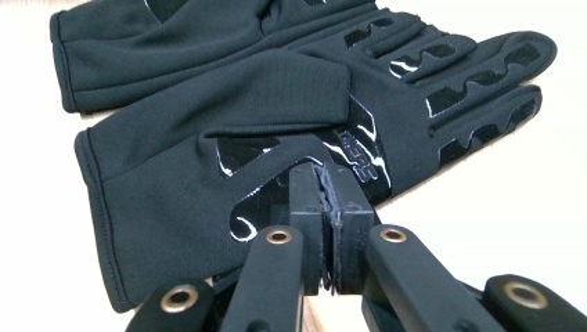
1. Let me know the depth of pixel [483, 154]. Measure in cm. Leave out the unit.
13.6
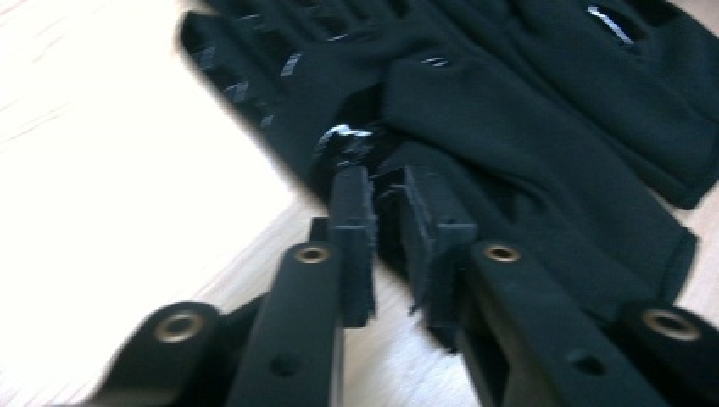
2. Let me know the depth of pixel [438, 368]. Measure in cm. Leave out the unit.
11.7
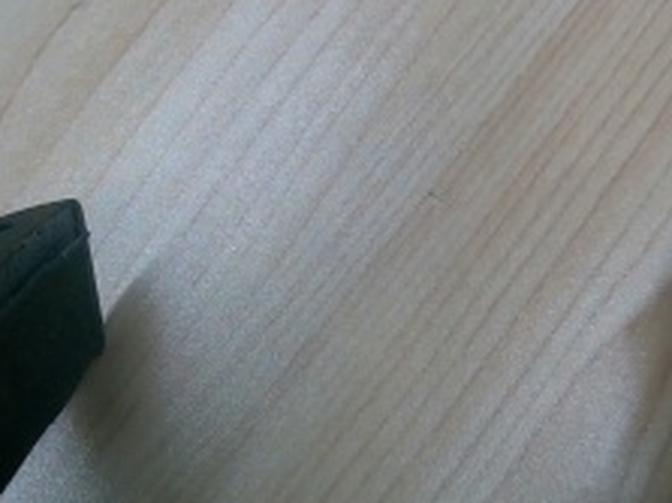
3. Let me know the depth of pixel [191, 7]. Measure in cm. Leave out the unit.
12.0
